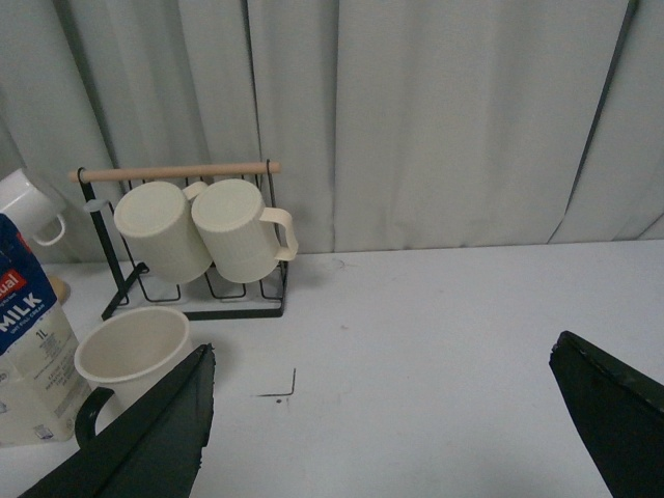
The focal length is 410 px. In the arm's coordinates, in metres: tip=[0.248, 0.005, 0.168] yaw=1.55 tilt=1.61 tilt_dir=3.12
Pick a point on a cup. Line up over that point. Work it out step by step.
Cup: at (130, 358)
Going straight down, the gripper lands: below the picture
Gap right in the picture: about -0.214 m
Gap up in the picture: about 0.231 m
Picture right, in the arm's axes = (cos(yaw), sin(yaw)) = (cos(1.55), sin(1.55)) = (0.021, 1.000)
Picture up, in the arm's axes = (-sin(yaw), cos(yaw)) = (-1.000, 0.021)
Move = gap right * picture right + gap up * picture up = -0.214 * (0.021, 1.000) + 0.231 * (-1.000, 0.021) = (-0.235, -0.209) m
New position = tip + move = (0.248, 0.005) + (-0.235, -0.209) = (0.013, -0.204) m
Distance to move = sqrt((-0.235)^2 + (-0.209)^2) = 0.314 m
Already lined up (within 0.02 m)? 0.314 >= 0.02, so no
